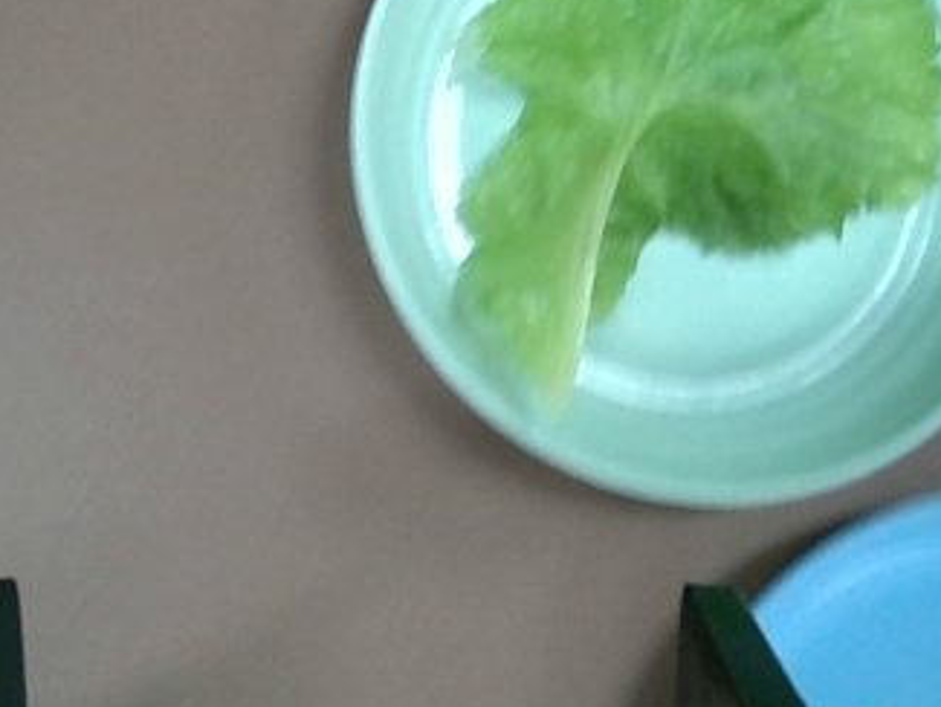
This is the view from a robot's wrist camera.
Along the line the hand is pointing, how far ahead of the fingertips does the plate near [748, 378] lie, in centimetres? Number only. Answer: 15.3
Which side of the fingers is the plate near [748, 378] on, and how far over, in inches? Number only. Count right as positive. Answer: +4.0
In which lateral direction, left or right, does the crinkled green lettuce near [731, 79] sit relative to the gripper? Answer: right
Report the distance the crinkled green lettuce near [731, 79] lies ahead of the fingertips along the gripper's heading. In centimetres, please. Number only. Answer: 15.2
